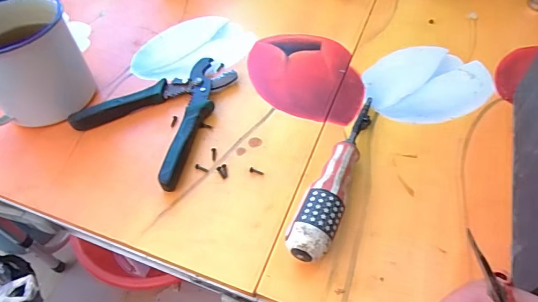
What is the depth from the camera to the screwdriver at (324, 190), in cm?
31.9
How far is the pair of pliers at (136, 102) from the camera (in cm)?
38.5
